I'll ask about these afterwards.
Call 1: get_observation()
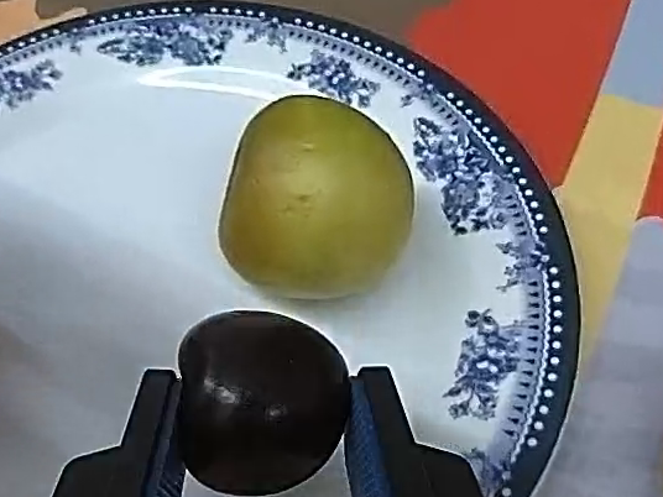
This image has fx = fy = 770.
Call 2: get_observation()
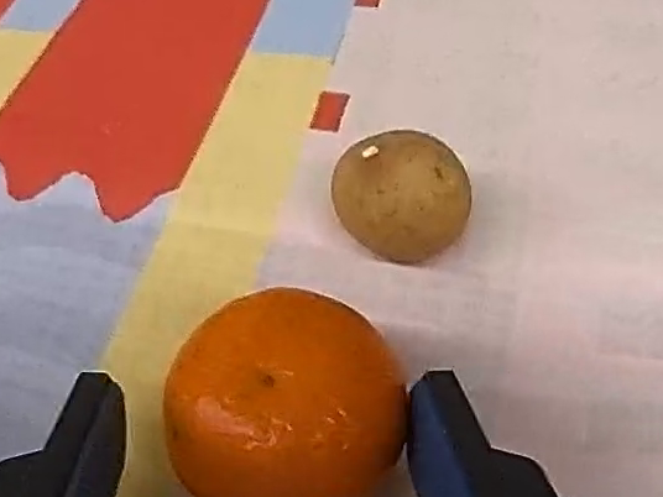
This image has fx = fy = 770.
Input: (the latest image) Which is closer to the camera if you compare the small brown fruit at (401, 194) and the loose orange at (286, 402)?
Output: The loose orange
